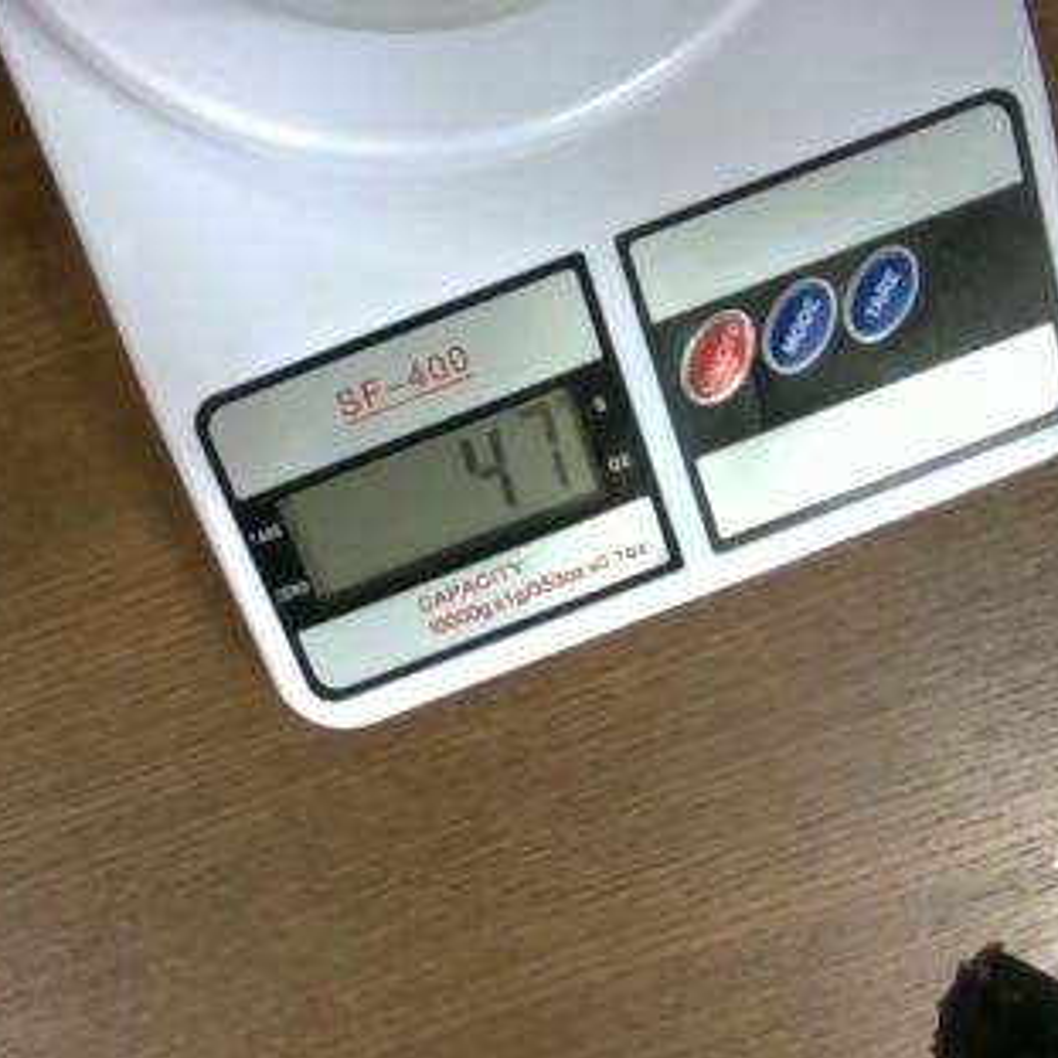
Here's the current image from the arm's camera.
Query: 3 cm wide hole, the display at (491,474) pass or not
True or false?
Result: True
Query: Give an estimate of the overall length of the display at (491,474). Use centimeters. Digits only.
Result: 5.2
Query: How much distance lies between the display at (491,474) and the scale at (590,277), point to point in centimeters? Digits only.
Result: 3.6
